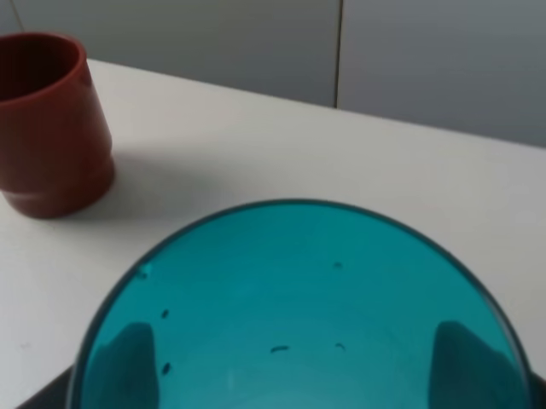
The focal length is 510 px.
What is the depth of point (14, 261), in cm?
29.6
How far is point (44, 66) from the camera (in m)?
0.319
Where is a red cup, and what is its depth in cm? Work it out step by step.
Pixel: (55, 141)
Opposite edges: (57, 35), (57, 216)
Span in the image = 216 - 35 = 181 px
Physical span ≈ 10.8 cm
Depth = focal length * physical span / span in the image = 510 * 10.8 / 181 = 30.4 cm
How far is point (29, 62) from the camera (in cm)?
31.6
